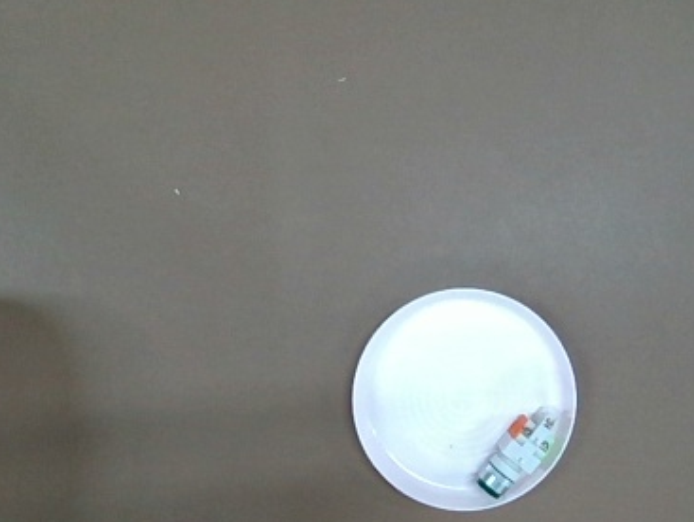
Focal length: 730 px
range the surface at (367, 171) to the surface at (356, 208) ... 3.3cm.
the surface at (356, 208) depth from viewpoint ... 62.1cm.
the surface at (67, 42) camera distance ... 65.4cm.
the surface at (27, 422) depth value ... 64.2cm.
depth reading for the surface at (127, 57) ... 64.8cm.
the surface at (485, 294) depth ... 59.7cm.
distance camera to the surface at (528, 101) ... 61.1cm.
